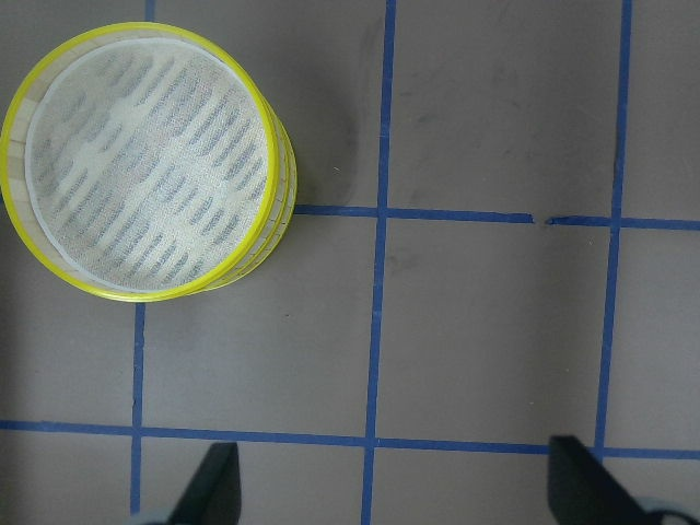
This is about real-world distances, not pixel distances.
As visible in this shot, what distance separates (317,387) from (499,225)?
24.9cm

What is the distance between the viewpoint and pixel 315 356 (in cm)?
52.1

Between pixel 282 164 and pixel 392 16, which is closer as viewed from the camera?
pixel 282 164

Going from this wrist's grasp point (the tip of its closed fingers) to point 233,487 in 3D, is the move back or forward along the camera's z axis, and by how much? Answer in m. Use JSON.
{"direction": "back", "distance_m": 0.021}

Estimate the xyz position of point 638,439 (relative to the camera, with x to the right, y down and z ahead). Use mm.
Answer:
(292, 187, 522)

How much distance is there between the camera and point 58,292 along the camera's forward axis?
1.709ft

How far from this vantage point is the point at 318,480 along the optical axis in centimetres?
52.8

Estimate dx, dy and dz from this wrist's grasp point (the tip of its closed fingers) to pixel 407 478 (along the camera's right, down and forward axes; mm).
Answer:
(42, 169, 367)

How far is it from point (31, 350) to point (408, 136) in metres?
0.449

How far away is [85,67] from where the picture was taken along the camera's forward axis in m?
0.409

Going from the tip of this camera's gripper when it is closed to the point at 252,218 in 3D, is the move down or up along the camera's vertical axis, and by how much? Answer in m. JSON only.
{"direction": "up", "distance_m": 0.095}

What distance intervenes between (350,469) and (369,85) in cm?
39.4

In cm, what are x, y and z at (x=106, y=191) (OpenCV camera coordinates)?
(-21.3, -5.7, 42.9)

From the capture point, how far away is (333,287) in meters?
0.517

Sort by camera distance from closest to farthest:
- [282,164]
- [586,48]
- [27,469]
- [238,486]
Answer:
[238,486]
[282,164]
[586,48]
[27,469]

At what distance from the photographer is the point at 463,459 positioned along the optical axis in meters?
0.525

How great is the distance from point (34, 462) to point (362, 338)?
1.223ft

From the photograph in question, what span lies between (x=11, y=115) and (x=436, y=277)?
0.396m

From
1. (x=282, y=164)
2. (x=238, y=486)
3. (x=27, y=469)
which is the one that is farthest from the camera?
(x=27, y=469)

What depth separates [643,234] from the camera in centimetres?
51.0

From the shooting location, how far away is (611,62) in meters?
0.500

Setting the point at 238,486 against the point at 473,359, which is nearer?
the point at 238,486

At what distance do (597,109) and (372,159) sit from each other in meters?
0.230

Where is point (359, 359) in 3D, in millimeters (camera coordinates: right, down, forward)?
(3, 103, 520)

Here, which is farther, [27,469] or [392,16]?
[27,469]

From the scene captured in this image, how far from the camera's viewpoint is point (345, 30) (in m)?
0.502

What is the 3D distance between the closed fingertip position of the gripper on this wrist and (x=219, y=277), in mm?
268
